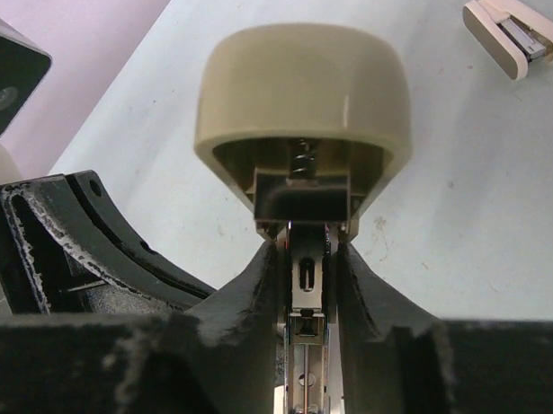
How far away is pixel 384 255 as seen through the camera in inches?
12.98

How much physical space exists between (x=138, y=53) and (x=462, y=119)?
0.520 m

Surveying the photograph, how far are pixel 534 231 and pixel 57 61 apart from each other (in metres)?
0.670

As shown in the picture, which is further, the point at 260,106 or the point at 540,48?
the point at 540,48

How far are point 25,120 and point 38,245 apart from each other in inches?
22.57

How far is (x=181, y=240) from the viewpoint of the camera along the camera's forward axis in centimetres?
43.4

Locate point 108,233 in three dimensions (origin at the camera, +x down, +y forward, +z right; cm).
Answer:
(1.0, 15.4, -6.4)

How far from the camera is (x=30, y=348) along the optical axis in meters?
0.035

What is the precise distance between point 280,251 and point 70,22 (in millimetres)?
642

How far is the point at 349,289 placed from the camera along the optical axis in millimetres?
102

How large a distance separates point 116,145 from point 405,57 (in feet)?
1.305

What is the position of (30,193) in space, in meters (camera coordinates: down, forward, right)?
(-0.004, 0.125, -0.075)

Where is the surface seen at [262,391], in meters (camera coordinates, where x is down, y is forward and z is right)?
(0.044, 0.093, -0.003)

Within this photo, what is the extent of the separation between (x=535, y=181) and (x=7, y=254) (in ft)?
1.131

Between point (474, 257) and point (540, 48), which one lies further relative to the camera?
point (540, 48)

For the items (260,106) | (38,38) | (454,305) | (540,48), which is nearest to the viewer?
(260,106)

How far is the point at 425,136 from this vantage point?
361mm

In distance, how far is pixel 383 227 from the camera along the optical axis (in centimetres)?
34.0

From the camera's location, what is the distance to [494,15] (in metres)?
0.356

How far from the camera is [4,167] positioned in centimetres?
15.7

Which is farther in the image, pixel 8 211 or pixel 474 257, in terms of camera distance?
pixel 474 257

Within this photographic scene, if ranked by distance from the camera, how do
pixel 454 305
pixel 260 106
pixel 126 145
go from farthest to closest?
1. pixel 126 145
2. pixel 454 305
3. pixel 260 106

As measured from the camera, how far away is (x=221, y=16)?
592 mm
